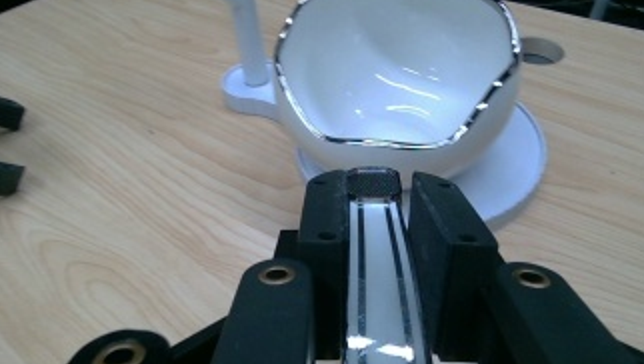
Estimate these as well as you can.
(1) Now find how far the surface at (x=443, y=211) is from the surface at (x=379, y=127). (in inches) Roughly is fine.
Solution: Approximately 8 inches.
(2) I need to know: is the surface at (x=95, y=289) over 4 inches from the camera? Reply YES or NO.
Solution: YES.
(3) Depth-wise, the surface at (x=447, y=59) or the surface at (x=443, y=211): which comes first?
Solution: The surface at (x=443, y=211).
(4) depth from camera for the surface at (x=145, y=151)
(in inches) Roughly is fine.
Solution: Approximately 13 inches.
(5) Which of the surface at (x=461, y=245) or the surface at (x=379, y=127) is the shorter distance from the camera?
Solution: The surface at (x=461, y=245).
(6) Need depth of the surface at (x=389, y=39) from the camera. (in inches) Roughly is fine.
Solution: Approximately 12 inches.
